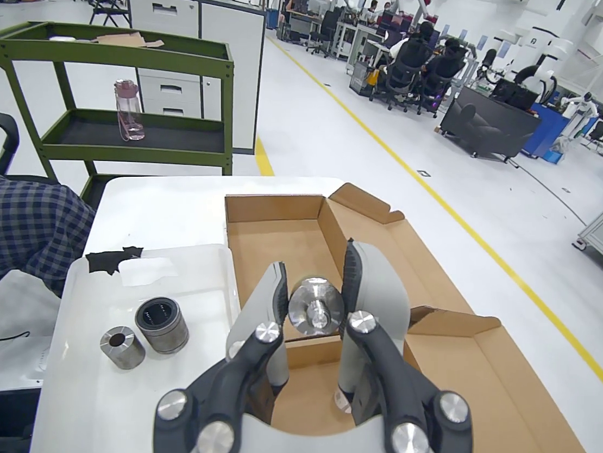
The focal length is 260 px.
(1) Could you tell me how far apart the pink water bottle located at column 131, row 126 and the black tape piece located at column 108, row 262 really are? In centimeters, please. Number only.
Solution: 100.2
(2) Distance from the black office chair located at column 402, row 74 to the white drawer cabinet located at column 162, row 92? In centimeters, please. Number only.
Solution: 347.4
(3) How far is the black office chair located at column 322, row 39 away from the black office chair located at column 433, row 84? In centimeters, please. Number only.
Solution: 278.7
